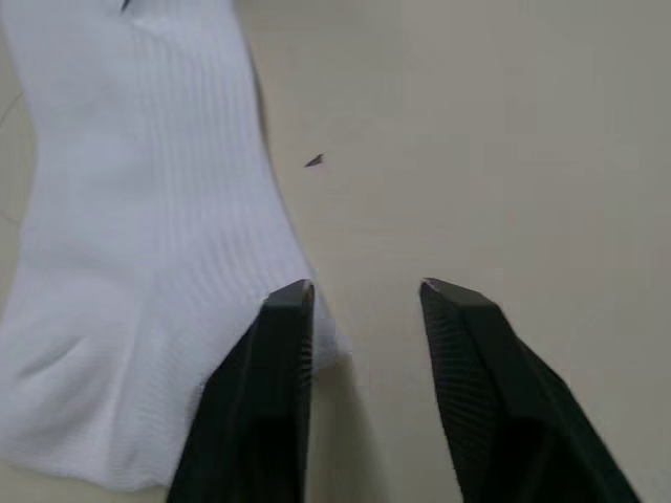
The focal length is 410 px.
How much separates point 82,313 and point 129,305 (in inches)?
0.54

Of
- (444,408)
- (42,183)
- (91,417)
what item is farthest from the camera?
(42,183)

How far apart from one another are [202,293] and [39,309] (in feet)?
0.16

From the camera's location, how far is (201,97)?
0.14m

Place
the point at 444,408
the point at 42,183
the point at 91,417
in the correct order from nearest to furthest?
the point at 444,408
the point at 91,417
the point at 42,183

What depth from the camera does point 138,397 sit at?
107mm

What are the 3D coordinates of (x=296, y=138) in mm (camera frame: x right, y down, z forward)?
(-13, -39, 142)

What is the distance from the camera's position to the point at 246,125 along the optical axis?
14.2 centimetres

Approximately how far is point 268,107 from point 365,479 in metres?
0.12

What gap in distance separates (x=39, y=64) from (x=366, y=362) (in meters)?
0.16

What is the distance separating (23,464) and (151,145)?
0.10 metres

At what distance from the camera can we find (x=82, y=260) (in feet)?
0.40

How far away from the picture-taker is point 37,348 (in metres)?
0.11

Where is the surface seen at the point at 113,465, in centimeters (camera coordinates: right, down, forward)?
(-5.6, 5.4, 10.3)

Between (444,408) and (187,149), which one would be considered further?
(187,149)

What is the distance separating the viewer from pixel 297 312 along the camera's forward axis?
0.244 ft

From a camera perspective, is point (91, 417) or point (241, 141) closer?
point (91, 417)

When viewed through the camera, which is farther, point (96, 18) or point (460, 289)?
point (96, 18)

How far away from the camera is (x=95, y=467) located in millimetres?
103

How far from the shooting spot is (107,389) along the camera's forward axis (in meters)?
0.11

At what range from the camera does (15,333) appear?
0.12 m

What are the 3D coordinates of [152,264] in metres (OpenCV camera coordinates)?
(-0.054, 0.004, 0.121)
